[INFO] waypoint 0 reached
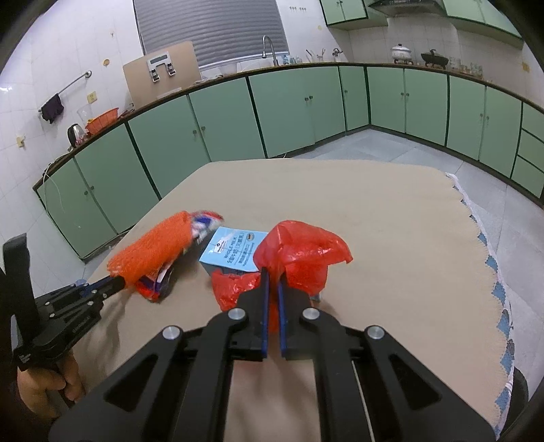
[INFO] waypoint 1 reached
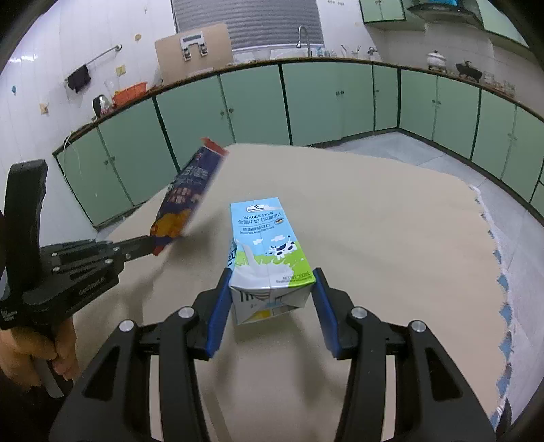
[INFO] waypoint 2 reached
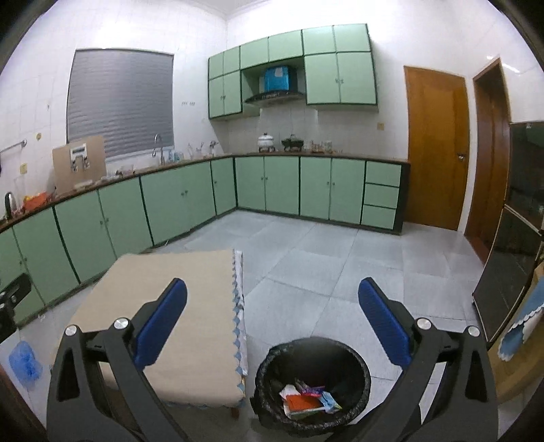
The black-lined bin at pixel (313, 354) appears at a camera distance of 23.5 inches.
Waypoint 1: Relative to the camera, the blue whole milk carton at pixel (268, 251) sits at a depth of 5.1 inches.
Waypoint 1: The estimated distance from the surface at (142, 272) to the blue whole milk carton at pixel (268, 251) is 7.3 inches.
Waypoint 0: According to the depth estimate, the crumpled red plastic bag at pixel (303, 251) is 4.5 inches from the camera.
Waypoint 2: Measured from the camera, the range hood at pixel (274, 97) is 84.4 inches away.
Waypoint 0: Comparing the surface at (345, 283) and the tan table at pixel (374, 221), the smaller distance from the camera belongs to the surface at (345, 283).
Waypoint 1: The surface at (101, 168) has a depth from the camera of 40.8 inches.
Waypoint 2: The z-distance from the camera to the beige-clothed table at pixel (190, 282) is 23.6 inches.
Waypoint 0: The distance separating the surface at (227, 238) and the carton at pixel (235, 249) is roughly 0.8 inches.
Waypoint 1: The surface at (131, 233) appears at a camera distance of 11.1 inches.
